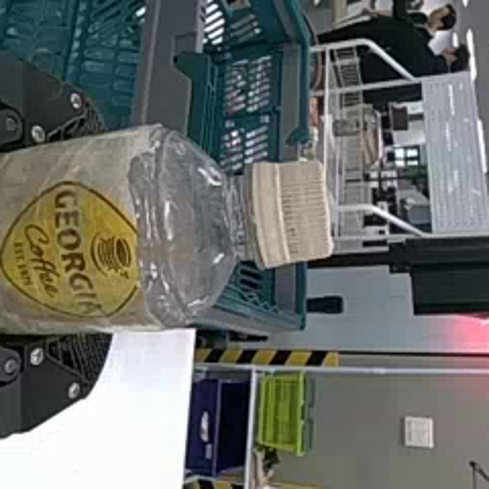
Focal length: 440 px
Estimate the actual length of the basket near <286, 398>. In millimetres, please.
306

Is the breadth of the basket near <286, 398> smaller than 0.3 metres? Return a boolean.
True

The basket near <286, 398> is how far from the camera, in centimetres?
191.6

